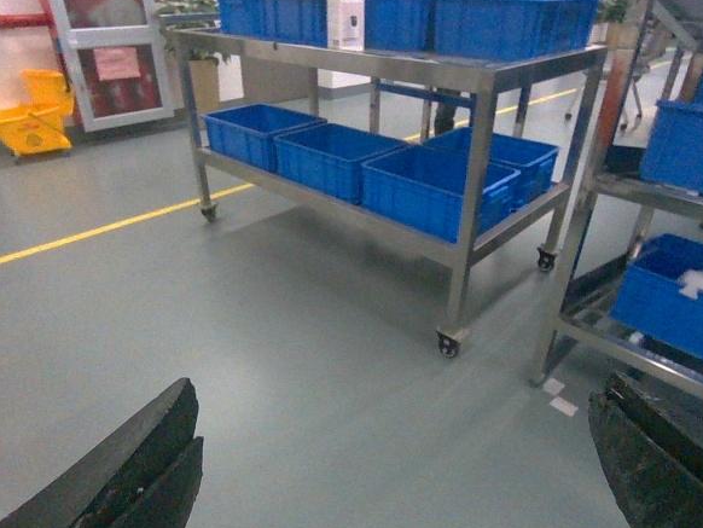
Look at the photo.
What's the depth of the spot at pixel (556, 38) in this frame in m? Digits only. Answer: 1.47
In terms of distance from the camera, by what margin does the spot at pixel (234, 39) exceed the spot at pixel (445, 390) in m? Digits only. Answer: 0.39
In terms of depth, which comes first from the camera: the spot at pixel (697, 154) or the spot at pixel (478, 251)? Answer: spot at pixel (697, 154)
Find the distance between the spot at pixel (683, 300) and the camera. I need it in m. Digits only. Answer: 1.24
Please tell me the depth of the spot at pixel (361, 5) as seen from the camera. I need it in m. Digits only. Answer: 1.58
